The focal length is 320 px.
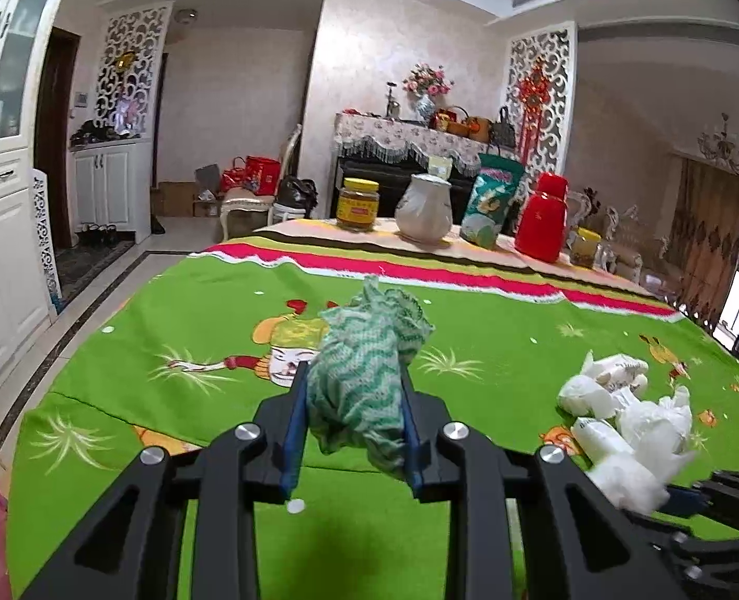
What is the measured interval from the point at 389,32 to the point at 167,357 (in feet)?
9.763

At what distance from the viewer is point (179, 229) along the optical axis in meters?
2.888

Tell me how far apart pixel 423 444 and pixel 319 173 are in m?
2.658

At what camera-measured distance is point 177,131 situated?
2.975 meters

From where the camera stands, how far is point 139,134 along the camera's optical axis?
2.142 metres

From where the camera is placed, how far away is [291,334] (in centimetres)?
30.4

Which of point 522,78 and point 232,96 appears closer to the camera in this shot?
point 522,78

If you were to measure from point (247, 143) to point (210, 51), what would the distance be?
4.421 ft

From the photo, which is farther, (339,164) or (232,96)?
(232,96)

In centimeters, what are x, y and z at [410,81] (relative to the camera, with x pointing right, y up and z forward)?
(35.8, 177.0, 217.3)

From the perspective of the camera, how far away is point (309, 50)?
282.9cm

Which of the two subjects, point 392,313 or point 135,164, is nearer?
point 392,313

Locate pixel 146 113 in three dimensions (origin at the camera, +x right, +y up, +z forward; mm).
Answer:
(-2063, 1741, 2085)

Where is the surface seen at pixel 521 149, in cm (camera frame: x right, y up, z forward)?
(133.2, 128.7, 233.9)

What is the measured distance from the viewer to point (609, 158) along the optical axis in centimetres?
297.5

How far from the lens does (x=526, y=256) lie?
781 mm

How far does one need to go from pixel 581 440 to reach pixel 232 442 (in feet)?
0.852

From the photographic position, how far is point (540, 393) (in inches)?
10.81

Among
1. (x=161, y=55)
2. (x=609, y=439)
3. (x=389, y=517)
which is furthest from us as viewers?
(x=161, y=55)

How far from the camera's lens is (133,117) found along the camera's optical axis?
205.1 cm

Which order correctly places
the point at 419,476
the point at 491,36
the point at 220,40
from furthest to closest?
the point at 220,40
the point at 491,36
the point at 419,476

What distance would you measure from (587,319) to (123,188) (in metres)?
3.226

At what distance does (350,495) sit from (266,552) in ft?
0.202
